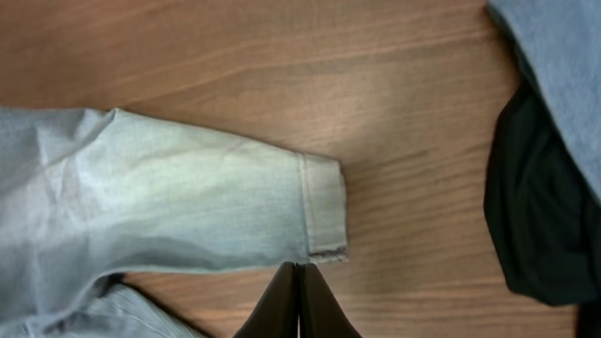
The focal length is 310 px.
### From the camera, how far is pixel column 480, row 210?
261 mm

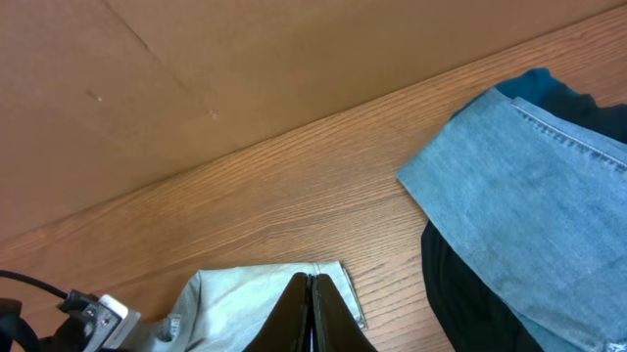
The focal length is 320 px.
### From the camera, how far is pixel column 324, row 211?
481 mm

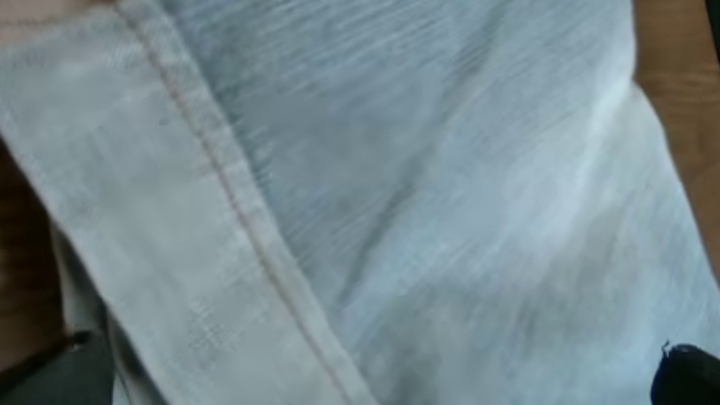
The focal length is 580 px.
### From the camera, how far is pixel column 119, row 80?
103 mm

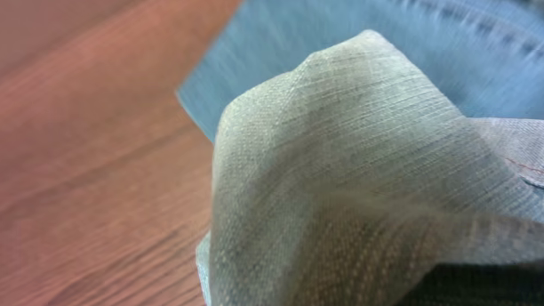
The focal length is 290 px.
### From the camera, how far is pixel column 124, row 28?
316 mm

